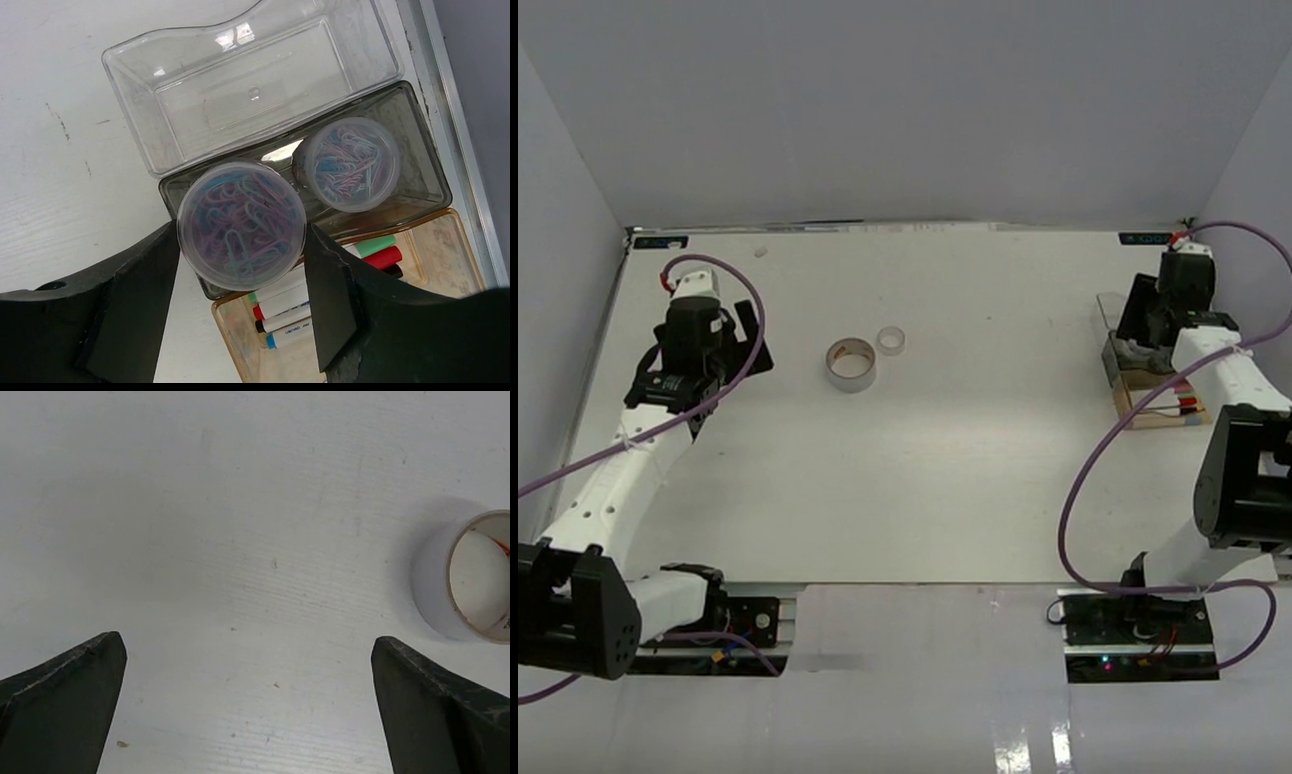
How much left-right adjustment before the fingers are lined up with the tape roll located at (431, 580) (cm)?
right 11.5 cm
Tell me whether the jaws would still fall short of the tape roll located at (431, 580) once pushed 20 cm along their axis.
no
